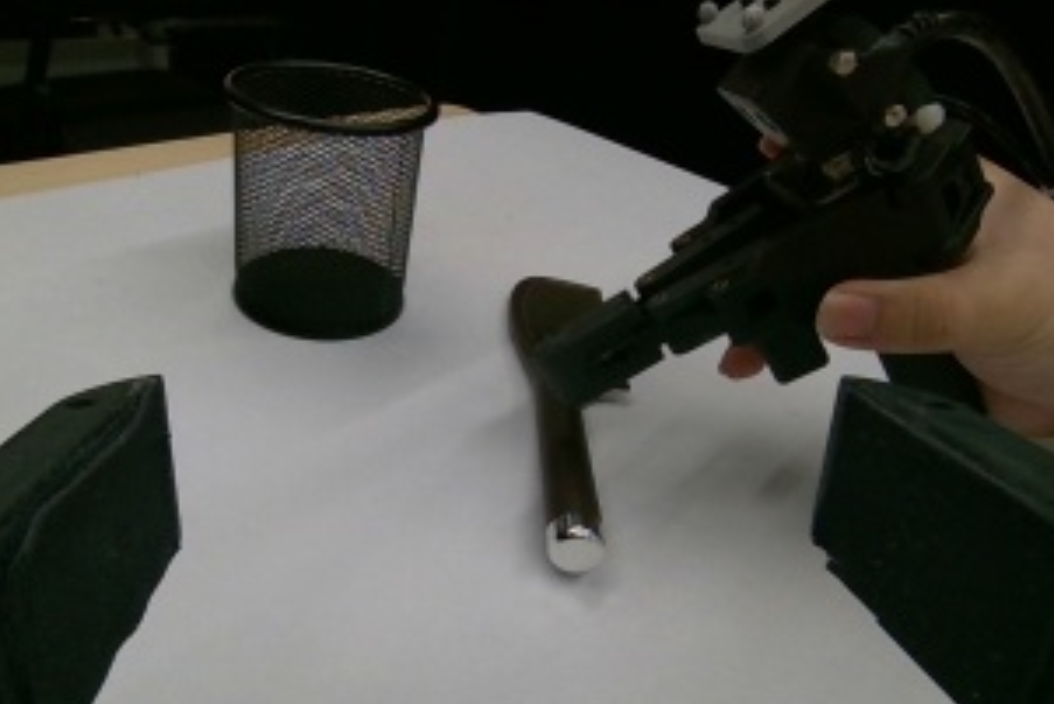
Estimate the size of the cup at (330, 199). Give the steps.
Physical span ~ 12.7 cm
Endpoints: (330, 64), (330, 337)
Span in the image = 337 - 64 = 273 px
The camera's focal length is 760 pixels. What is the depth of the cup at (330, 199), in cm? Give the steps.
Distance from the camera = focal length * physical span / span in the image = 760 * 12.7 / 273 = 35.4 cm
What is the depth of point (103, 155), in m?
0.527
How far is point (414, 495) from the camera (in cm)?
27.7
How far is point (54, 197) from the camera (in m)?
0.426
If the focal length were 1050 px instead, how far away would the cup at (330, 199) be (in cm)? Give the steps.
Distance from the camera = focal length * physical span / span in the image = 1050 * 12.7 / 273 = 48.8 cm
